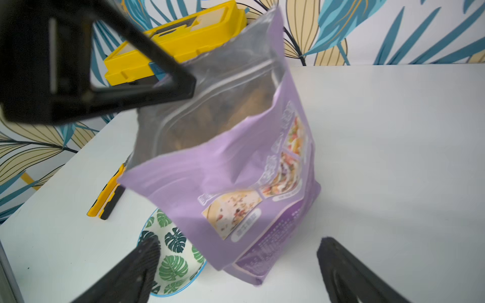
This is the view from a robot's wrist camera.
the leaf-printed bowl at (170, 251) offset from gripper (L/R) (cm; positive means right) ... -10.9
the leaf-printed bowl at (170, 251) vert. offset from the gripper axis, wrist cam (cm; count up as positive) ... -16.7
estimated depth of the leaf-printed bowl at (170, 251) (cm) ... 26.7
